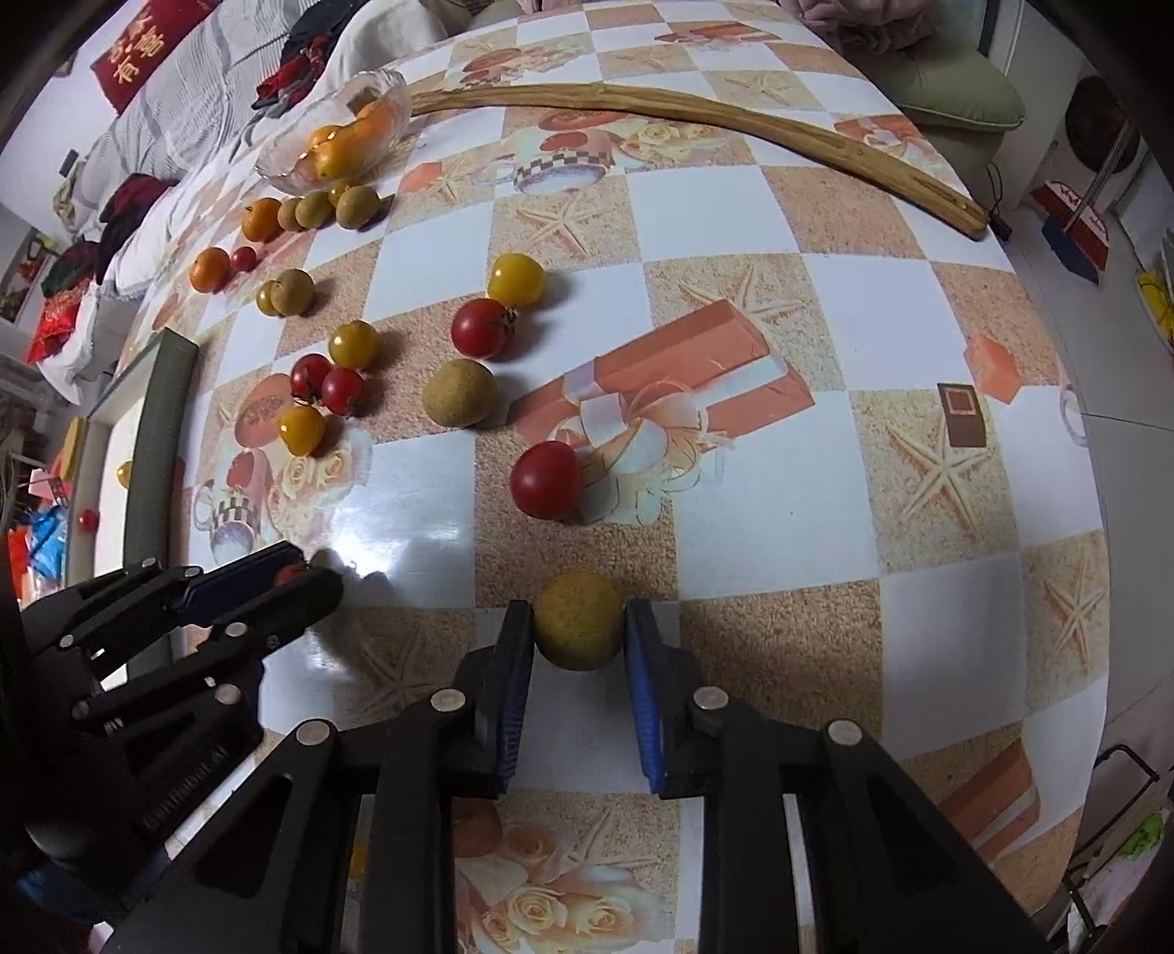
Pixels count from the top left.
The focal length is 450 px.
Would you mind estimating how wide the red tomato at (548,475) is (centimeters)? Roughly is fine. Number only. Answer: 2
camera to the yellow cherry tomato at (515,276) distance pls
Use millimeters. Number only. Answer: 151
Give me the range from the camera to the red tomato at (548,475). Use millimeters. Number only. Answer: 131
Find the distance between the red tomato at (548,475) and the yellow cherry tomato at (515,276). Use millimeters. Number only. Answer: 79
